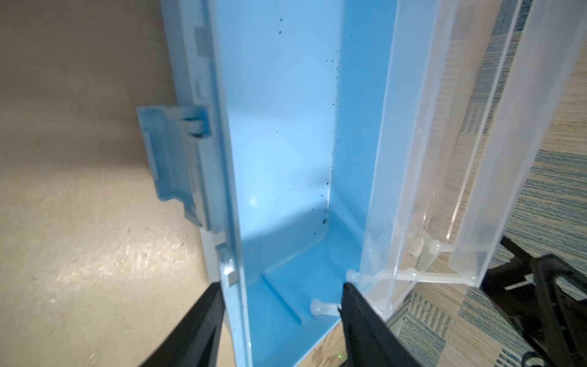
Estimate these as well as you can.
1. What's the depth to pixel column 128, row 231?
I'd estimate 12.7cm.
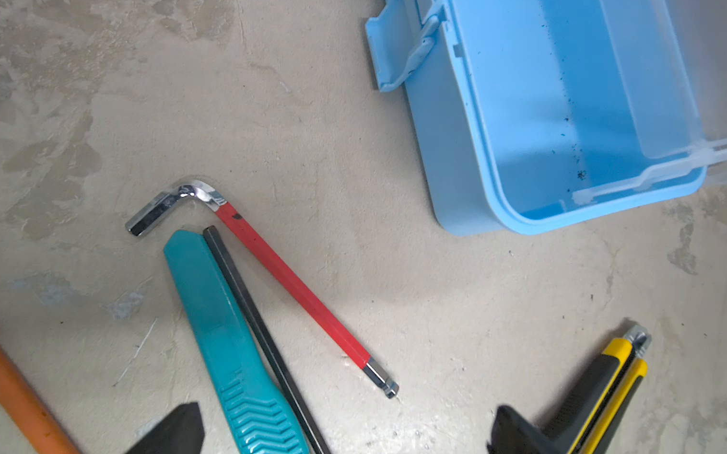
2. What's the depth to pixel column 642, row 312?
I'd estimate 27.1cm.
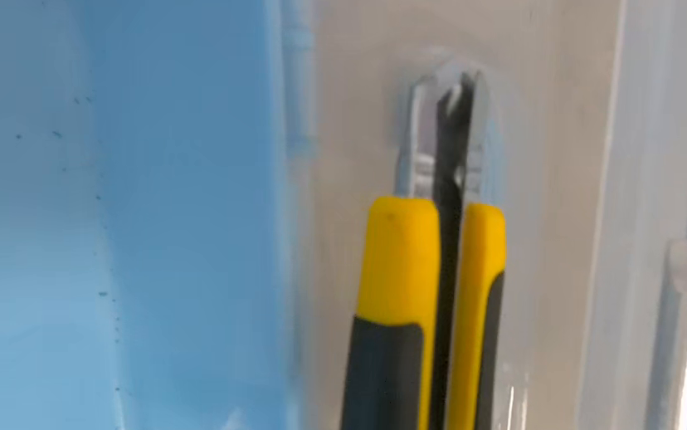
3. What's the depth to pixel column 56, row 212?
I'd estimate 14.0cm.
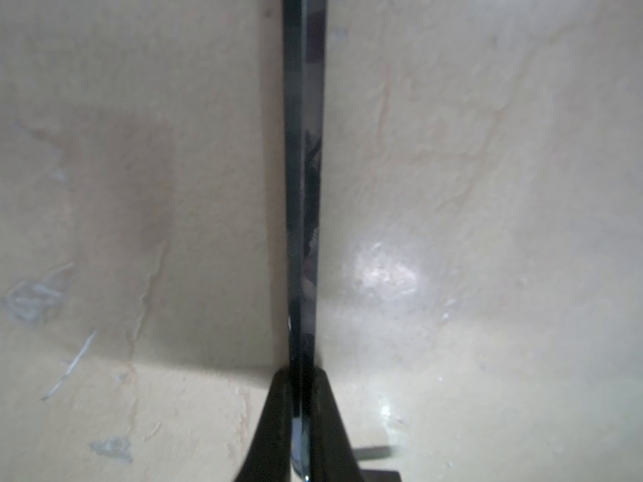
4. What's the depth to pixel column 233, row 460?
I'd estimate 11.5cm.
